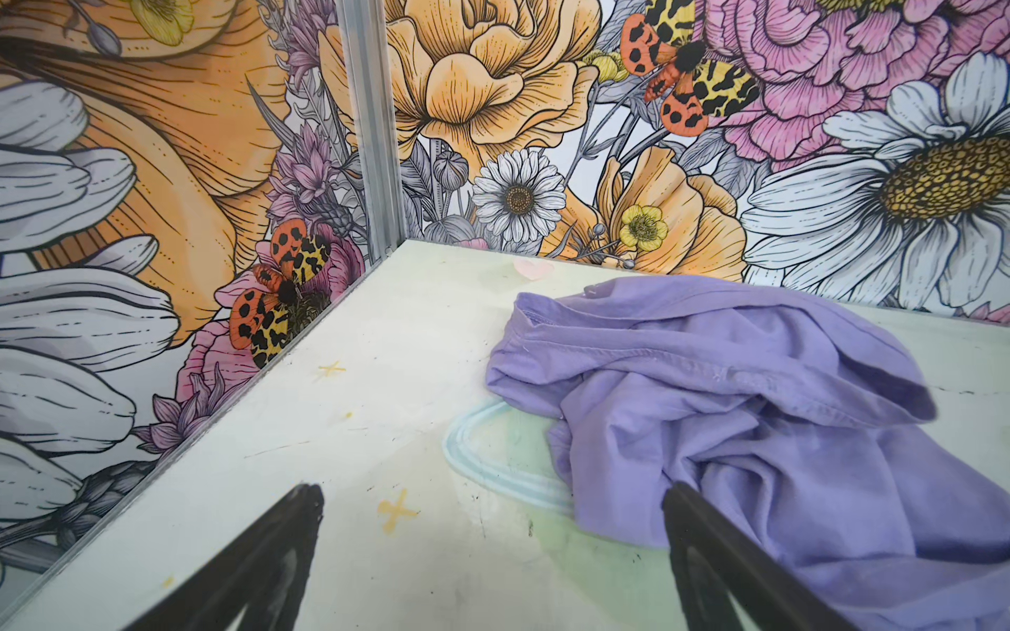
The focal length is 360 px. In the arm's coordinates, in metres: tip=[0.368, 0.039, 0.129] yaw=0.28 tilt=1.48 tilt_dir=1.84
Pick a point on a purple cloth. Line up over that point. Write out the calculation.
Purple cloth: at (734, 388)
Spot straight below the gripper: below the picture
Gap right in the picture ≈ 0.131 m
Gap up in the picture ≈ 0.082 m
Picture right, in the arm's axes = (cos(yaw), sin(yaw)) = (cos(0.28), sin(0.28)) = (0.961, 0.276)
Picture up, in the arm's axes = (-sin(yaw), cos(yaw)) = (-0.276, 0.961)
Move = gap right × picture right + gap up × picture up = 0.131 × (0.961, 0.276) + 0.082 × (-0.276, 0.961) = (0.103, 0.115) m
New position = tip + move = (0.368, 0.039) + (0.103, 0.115) = (0.471, 0.154) m
Length of the move = √(0.103² + 0.115²) = 0.154 m
Lined up before the move (within 0.02 m)? 0.154 ≥ 0.02, so no
